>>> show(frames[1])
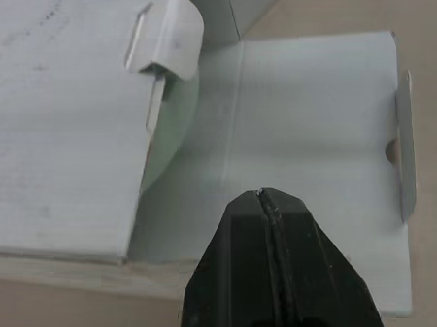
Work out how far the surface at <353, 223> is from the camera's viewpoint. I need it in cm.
Roughly 16.6 cm.

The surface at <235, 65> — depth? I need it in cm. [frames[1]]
Roughly 22.3 cm.

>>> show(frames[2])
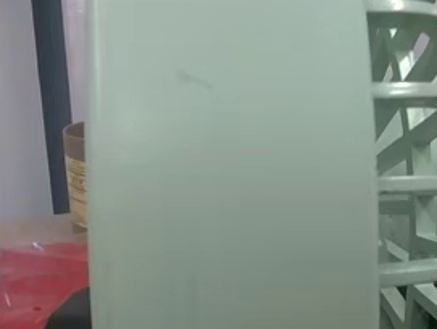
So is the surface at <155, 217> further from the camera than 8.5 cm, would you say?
No.

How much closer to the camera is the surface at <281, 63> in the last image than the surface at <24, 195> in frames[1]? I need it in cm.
4.4 cm.

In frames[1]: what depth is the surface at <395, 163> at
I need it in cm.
Roughly 17.2 cm.

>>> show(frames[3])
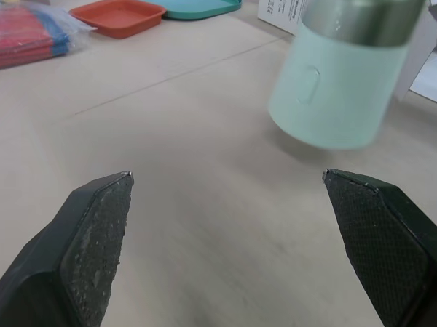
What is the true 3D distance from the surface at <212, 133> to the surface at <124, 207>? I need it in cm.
Roughly 17.9 cm.

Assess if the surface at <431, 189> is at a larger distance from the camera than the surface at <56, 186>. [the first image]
Yes.

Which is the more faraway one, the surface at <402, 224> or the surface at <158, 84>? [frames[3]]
The surface at <158, 84>.

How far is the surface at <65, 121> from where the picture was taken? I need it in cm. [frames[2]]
Roughly 80.1 cm.

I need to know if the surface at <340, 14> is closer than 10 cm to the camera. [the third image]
No.

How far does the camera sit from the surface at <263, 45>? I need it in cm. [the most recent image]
Roughly 42.3 cm.

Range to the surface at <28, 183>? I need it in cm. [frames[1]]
Roughly 10.6 cm.

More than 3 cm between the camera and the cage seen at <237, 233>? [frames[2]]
Yes.

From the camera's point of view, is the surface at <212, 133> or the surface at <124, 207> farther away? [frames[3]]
The surface at <212, 133>.

